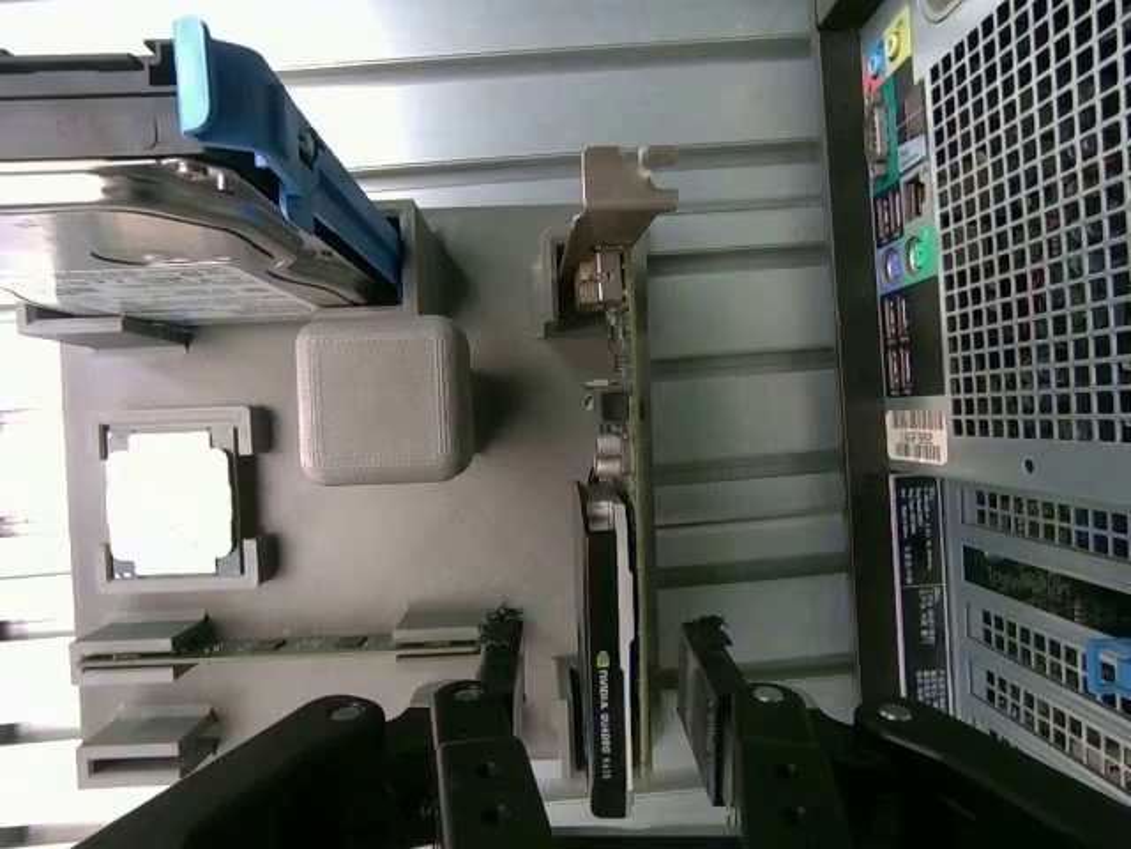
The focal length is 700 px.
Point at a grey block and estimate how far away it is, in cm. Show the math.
Pixel: (382, 379)
Endpoints: (300, 402), (469, 396)
Apparent span = √((469 - 300)² + (402 - 396)²) = 169 px
Actual span ≈ 2.9 cm
Depth = focal length × actual span / apparent span = 700 × 2.9 / 169 = 12.0 cm
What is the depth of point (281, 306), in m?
0.218
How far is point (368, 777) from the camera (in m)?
0.095
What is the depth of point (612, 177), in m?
0.138
